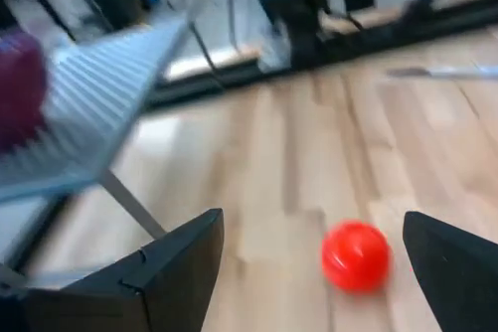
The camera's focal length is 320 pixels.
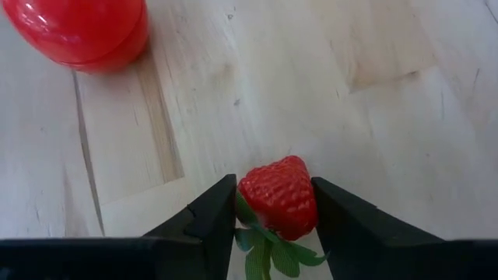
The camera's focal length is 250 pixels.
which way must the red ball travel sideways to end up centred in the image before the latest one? left
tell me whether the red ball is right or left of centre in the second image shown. left
